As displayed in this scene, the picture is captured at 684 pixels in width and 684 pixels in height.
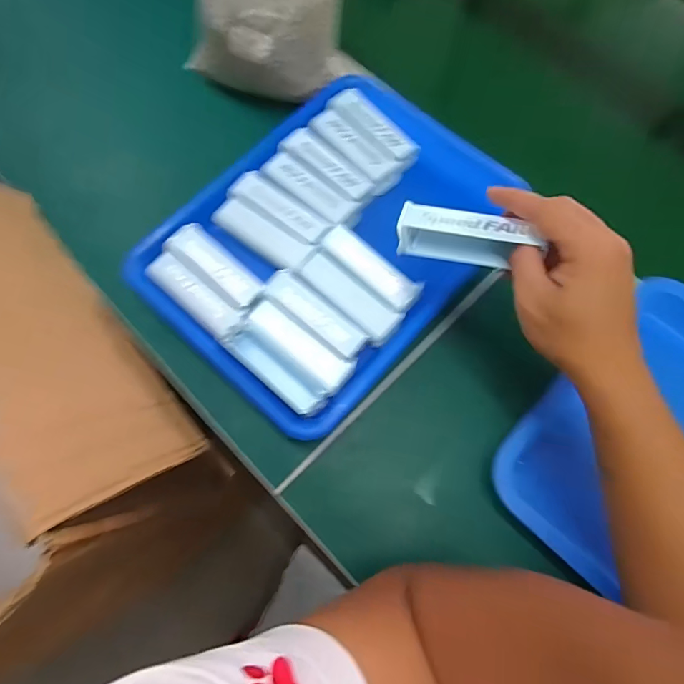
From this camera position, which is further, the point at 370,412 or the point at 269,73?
the point at 269,73

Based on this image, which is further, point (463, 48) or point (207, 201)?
point (463, 48)

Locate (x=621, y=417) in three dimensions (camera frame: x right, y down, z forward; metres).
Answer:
(0.168, 0.045, 0.269)

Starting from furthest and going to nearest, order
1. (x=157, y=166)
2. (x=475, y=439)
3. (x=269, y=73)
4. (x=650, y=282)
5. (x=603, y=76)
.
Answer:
(x=603, y=76)
(x=157, y=166)
(x=269, y=73)
(x=650, y=282)
(x=475, y=439)

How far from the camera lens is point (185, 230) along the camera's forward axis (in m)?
0.426

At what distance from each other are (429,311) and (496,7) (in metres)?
0.655

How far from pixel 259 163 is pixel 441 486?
35.2 cm

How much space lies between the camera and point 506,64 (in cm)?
77.9

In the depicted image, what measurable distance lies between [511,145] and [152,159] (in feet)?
2.021

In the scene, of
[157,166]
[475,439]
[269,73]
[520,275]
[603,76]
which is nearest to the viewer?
[520,275]

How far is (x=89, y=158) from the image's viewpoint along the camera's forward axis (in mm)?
602

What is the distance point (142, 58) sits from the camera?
612 millimetres

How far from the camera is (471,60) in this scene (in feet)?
2.599

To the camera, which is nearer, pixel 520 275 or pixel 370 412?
pixel 520 275

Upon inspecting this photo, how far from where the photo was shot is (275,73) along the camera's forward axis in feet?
1.568

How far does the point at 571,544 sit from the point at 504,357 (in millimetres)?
156

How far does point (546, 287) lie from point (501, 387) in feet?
0.445

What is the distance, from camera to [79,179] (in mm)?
599

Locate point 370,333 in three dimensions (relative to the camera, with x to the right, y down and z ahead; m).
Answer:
(0.025, -0.007, 0.395)

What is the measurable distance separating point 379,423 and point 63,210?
506 mm

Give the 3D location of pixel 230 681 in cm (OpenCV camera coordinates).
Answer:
(-5.0, 15.3, 20.2)

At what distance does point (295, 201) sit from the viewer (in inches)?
17.18

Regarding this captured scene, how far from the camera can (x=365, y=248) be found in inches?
16.58
